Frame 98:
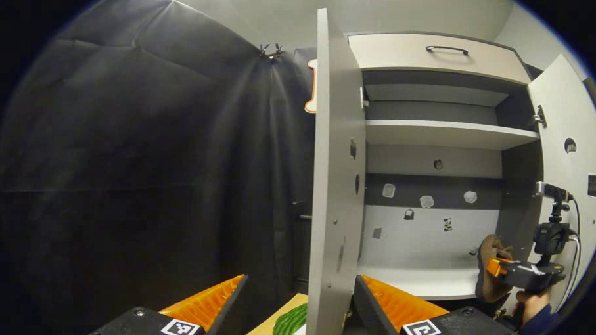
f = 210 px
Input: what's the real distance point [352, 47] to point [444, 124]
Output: 32.3 centimetres
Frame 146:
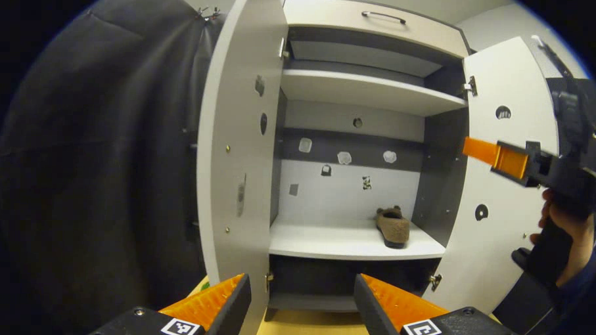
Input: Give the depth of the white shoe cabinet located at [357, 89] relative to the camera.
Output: 43.2 centimetres
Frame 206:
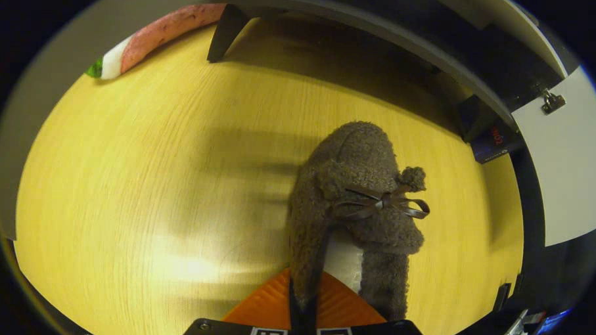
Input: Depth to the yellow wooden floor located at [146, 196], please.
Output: 14.5 centimetres
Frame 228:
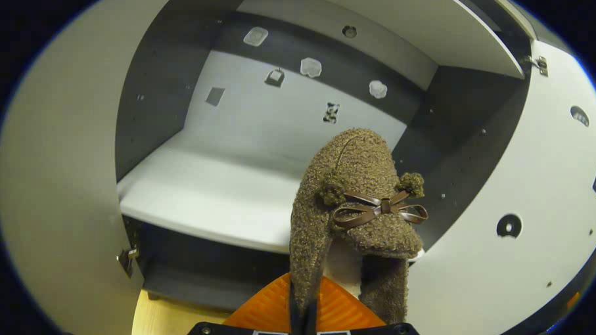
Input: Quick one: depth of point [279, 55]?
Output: 22.6 centimetres
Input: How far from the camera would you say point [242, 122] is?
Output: 27.2 centimetres
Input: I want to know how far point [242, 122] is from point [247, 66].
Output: 8.6 centimetres
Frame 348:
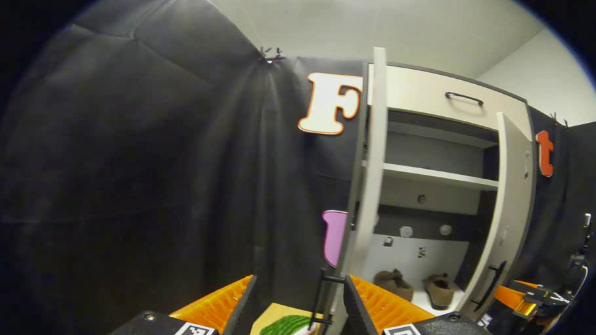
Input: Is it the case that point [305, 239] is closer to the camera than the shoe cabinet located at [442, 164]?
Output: no
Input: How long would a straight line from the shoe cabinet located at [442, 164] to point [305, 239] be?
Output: 62.7 centimetres
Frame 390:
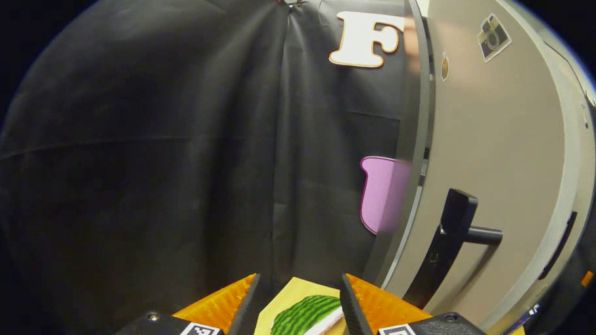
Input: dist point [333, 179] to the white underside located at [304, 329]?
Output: 51.0 centimetres
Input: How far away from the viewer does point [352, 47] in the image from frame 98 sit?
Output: 45.8 centimetres
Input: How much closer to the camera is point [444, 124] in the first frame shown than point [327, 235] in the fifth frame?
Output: 42.6 centimetres
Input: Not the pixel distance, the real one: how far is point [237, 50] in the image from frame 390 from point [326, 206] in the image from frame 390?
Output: 59.7 centimetres
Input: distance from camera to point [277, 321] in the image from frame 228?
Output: 7.3 centimetres
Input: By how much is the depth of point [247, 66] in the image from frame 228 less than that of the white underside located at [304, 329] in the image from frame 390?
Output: 13.8 centimetres
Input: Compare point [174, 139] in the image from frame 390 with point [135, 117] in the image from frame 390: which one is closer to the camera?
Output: point [135, 117] in the image from frame 390
